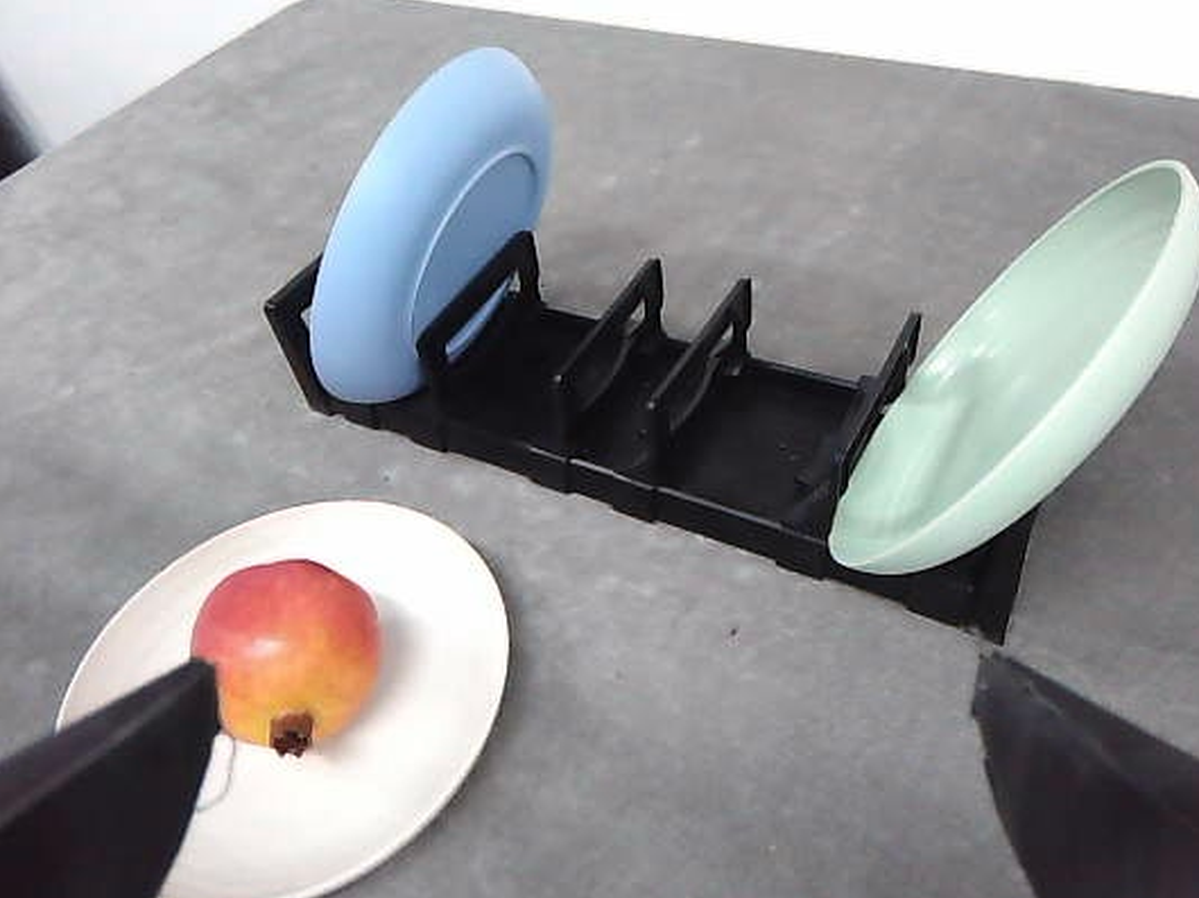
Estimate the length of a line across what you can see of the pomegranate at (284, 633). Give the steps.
Physical size ≈ 7.8 cm
Opposite edges: (255, 566), (329, 736)
Size in the image = sqrt((329 - 255)^2 + (736 - 566)^2) = 185 px
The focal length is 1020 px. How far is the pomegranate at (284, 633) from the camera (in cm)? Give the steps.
Depth = focal length * physical size / size in the image = 1020 * 7.8 / 185 = 43.0 cm
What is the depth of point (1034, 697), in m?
0.10
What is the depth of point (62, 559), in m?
0.56
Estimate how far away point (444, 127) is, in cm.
46.1
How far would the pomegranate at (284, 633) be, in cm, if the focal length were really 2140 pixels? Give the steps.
Depth = focal length * physical size / size in the image = 2140 * 7.8 / 185 = 90.2 cm
